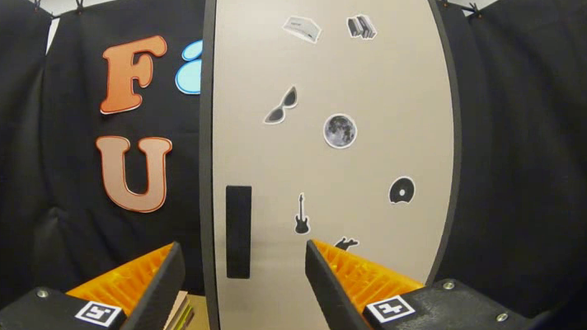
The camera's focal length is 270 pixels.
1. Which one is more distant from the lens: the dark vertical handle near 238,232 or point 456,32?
Point 456,32, by depth.
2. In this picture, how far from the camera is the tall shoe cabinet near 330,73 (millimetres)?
Depth: 315 millimetres.
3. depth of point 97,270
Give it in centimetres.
80.1 centimetres.
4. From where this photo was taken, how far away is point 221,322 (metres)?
Roughly 0.342 metres from the viewpoint.
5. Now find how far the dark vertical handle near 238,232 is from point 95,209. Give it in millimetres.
approx 822 millimetres
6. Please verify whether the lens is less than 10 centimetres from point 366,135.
No
